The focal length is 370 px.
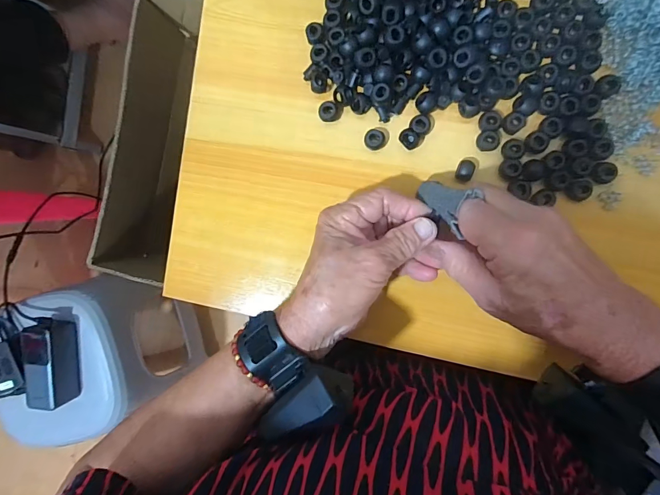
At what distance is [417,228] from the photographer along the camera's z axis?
278 millimetres

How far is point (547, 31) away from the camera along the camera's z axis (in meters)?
0.293

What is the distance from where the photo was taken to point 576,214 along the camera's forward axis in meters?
0.302

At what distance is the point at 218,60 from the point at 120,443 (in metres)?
0.327

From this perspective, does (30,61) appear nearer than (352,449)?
No

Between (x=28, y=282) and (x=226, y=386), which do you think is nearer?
(x=226, y=386)

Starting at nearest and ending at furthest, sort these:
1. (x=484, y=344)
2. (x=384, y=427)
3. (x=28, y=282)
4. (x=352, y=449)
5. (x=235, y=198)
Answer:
(x=352, y=449)
(x=384, y=427)
(x=484, y=344)
(x=235, y=198)
(x=28, y=282)

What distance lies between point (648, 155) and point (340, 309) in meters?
0.273

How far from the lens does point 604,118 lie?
0.970 feet

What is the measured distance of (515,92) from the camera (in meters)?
0.297

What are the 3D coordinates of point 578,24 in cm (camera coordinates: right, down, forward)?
(19.4, -17.5, 28.9)

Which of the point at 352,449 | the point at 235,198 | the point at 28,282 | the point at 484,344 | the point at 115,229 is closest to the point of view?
the point at 352,449

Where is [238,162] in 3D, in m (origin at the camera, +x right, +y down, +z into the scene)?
(-0.086, -0.079, 0.353)

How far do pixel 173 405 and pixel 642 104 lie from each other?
1.385 ft

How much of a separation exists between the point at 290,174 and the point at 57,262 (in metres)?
1.034

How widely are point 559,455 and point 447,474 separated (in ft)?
0.521

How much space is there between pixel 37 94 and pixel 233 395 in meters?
1.298

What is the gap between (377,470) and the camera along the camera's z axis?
9.72 inches

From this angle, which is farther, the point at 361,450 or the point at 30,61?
the point at 30,61

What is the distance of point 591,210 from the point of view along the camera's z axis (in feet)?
0.987

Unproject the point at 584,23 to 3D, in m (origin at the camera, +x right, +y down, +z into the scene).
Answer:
(0.199, -0.175, 0.288)

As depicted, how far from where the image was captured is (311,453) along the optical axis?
0.258m

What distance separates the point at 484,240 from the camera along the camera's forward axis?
23.8 centimetres
